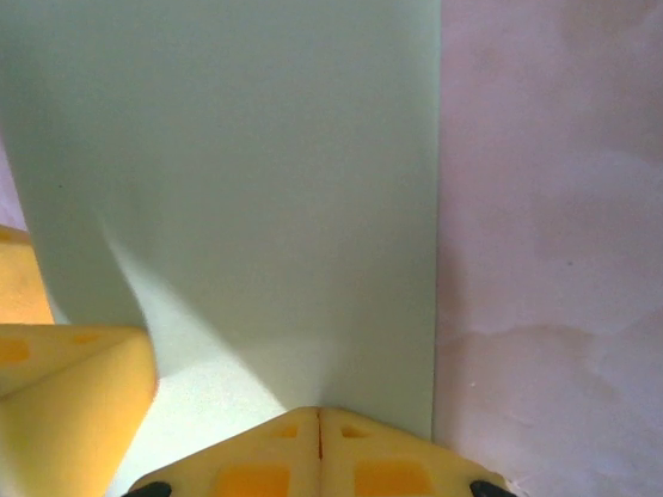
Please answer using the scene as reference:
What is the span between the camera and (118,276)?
0.119m

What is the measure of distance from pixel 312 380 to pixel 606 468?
0.049 m

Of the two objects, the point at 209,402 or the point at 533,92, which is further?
the point at 209,402

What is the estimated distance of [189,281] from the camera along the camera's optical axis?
4.09 inches

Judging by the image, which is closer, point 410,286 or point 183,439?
point 410,286

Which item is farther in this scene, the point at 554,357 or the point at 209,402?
the point at 209,402

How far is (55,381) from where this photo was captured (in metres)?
0.069

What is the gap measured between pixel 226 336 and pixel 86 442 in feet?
0.111

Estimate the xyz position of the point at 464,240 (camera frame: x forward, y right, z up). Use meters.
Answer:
(0.065, 0.018, 0.001)

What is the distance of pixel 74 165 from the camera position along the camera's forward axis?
11.7cm

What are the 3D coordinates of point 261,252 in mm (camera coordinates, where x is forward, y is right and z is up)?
(89, -13, -1)

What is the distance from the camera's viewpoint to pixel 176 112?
0.092 meters

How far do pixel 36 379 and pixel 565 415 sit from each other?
2.91 inches

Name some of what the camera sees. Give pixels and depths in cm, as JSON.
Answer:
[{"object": "flat paper", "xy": [231, 142], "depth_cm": 8.6}]

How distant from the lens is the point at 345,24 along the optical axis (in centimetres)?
6.7

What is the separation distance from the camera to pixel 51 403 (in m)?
0.068

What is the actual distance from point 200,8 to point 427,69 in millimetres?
45

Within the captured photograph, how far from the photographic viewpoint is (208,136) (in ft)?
0.292
